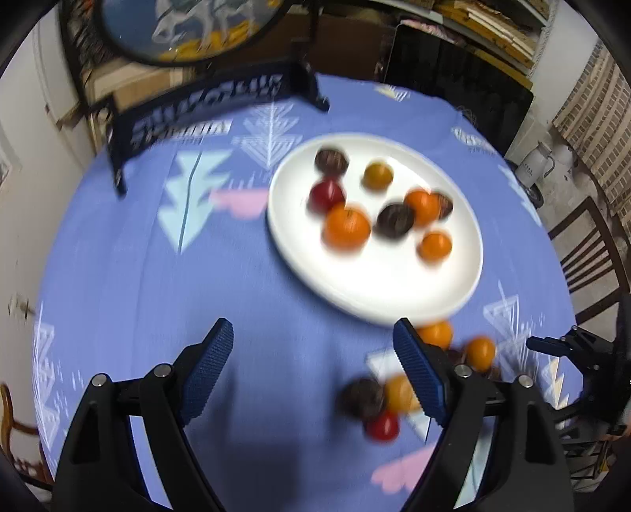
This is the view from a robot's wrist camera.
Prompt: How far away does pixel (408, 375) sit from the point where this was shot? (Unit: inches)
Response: Looks like 3.6 inches.

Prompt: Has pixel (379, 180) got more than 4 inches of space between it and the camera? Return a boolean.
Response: true

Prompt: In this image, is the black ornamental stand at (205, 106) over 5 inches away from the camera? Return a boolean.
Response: true

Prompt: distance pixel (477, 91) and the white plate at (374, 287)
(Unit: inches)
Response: The distance is about 78.6 inches.

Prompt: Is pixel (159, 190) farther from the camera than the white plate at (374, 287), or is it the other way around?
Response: Pixel (159, 190) is more distant.

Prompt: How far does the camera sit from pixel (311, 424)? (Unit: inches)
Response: It's 6.7 inches away.

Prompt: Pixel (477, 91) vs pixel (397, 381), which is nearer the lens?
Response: Pixel (397, 381) is closest.

